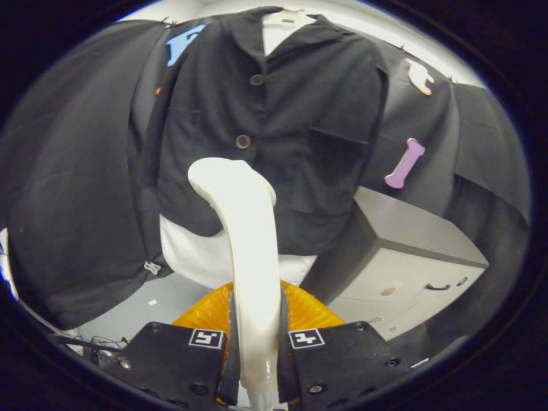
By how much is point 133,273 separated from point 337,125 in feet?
4.489

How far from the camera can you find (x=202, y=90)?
9.02 inches

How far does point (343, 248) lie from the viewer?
1.091 ft

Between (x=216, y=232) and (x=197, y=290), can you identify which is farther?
(x=197, y=290)

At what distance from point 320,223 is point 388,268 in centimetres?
15.0

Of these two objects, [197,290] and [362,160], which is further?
[197,290]

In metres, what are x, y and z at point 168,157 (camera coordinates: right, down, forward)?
(-0.184, -0.097, 0.274)

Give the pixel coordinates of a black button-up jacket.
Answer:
[268,125]

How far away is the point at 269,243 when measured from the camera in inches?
4.60

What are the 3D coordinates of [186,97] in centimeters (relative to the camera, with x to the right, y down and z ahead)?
(-14.5, -21.3, 23.4)

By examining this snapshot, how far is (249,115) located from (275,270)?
0.817 ft

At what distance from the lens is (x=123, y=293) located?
0.737 m

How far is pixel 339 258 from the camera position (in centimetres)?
33.0

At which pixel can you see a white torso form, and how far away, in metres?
(196, 257), 0.340 metres

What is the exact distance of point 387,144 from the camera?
70.0 centimetres

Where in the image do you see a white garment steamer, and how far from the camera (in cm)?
(244, 228), 11.4 cm

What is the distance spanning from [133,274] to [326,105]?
139.1 centimetres

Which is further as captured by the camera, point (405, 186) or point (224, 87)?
point (405, 186)

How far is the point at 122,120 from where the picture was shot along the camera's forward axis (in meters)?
0.530

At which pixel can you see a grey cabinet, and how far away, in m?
(405, 251), 0.219 m

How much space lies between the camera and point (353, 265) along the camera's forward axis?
272 mm
